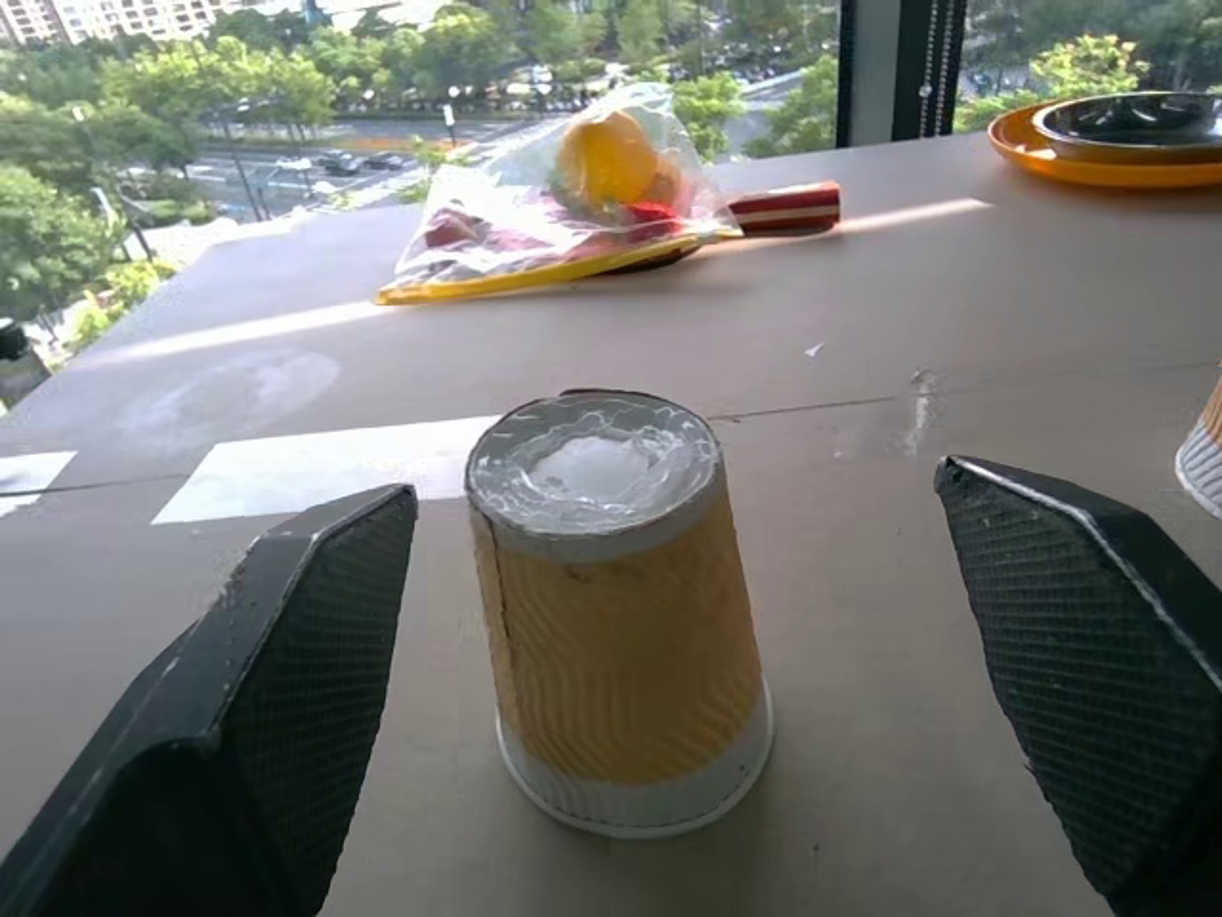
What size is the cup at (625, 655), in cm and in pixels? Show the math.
Real size ≈ 10.3 cm
Opposite edges: (590, 390), (650, 834)
Size in the image = sqrt((650 - 590)^2 + (834 - 390)^2) = 448 px
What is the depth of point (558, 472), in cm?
15.2
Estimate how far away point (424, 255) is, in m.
0.505
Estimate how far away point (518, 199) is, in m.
0.527
